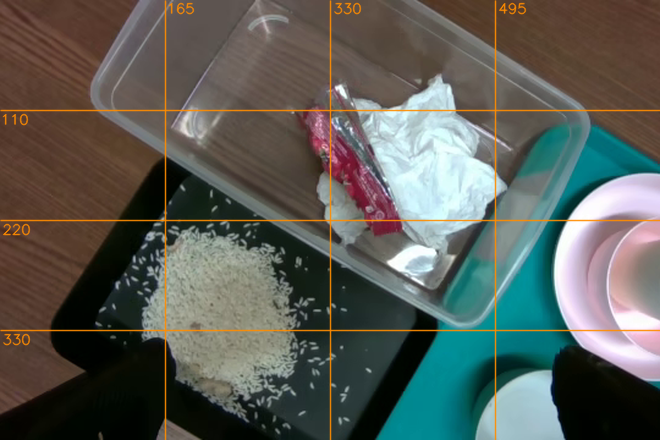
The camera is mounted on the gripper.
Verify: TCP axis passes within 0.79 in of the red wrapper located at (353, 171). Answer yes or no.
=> No.
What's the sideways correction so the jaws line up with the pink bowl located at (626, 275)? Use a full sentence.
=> The side offset from the fingertips to the pink bowl located at (626, 275) works out to 8.4 in right.
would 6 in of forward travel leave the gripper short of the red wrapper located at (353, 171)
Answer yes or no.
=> Yes.
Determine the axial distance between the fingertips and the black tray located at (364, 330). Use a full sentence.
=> The black tray located at (364, 330) lies ahead of the gripper tips, along the gripper axis, by 8.3 in.
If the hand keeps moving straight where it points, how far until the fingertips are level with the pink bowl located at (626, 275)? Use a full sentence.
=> For the fingertips to be even with the pink bowl located at (626, 275), the arm must advance 7.8 in.
